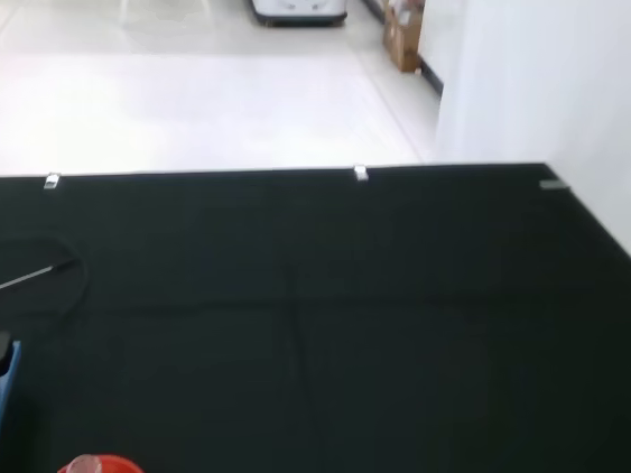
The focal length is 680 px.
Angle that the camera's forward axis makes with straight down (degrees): 56 deg
